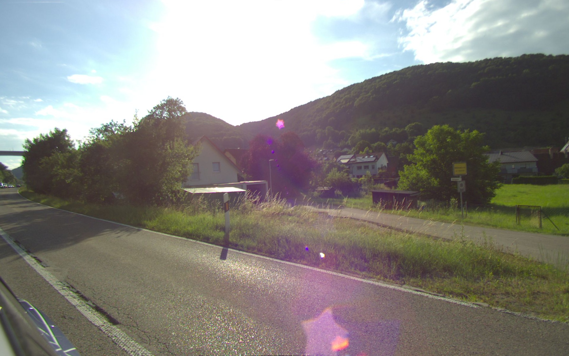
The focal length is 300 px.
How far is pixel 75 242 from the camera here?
7.25m

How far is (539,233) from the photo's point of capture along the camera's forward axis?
36.3ft

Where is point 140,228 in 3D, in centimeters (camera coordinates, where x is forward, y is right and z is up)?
(944, -447, -160)

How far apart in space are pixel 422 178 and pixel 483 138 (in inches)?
293

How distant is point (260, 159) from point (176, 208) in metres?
33.2

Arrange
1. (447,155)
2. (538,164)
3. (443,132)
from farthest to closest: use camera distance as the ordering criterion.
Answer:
(538,164) → (443,132) → (447,155)

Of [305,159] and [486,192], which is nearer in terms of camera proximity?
[486,192]

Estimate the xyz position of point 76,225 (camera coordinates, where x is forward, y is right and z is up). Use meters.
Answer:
(10.34, -7.11, -1.63)

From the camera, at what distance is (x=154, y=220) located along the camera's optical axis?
32.6 feet

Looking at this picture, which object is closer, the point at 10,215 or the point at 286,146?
the point at 10,215

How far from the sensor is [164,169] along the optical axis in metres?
15.8

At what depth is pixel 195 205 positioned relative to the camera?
11998mm

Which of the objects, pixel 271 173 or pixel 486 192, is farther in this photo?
pixel 271 173

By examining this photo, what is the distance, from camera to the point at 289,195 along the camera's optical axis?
4196 cm

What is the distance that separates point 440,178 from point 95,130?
31224 millimetres

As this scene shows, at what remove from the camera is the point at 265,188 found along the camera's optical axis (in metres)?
31.8

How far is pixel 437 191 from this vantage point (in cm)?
3007

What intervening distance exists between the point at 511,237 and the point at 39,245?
1357 centimetres

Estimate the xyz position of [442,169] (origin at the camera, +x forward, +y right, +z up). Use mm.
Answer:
(31415, 17297, 786)

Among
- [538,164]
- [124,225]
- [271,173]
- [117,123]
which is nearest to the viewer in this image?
[124,225]

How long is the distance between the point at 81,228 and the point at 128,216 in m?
1.81

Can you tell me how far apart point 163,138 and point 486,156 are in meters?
32.3

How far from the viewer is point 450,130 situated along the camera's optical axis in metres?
32.0
